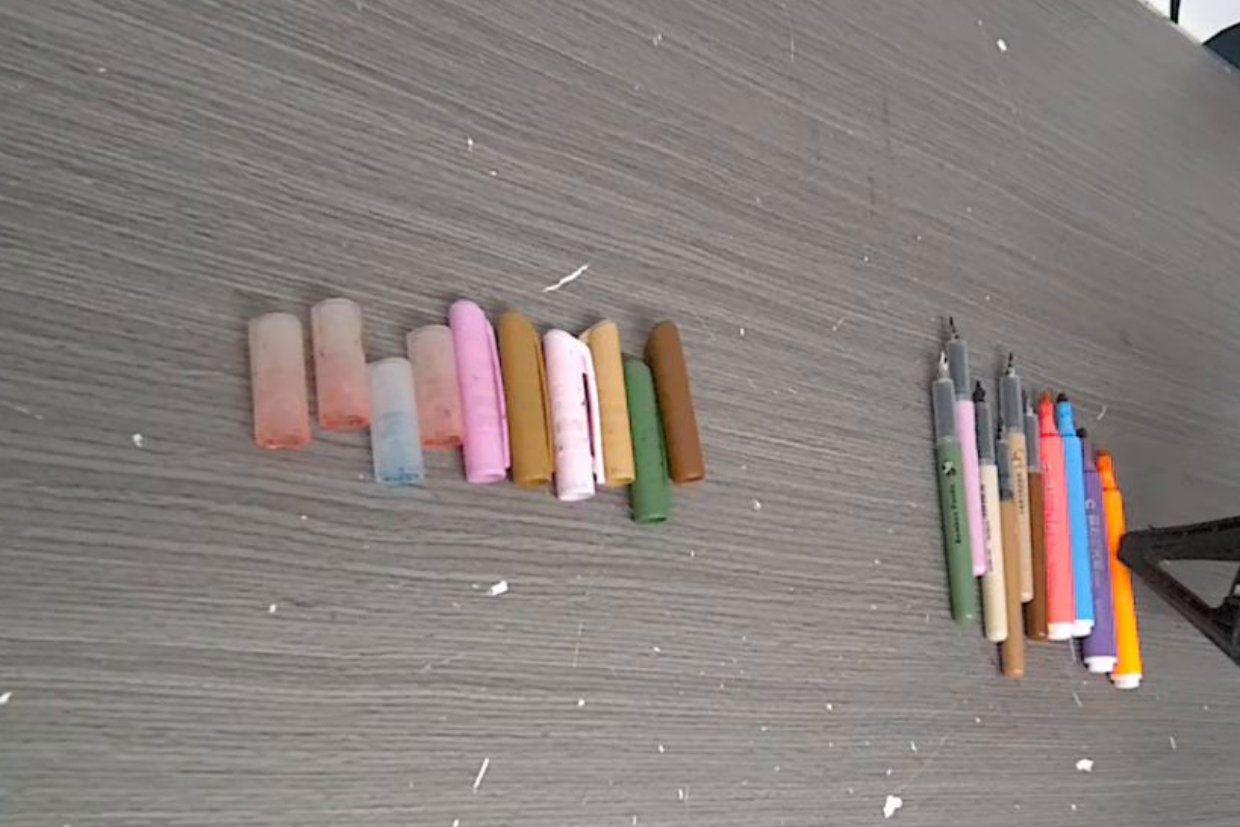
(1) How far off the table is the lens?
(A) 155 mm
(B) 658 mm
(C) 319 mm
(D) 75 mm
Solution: C
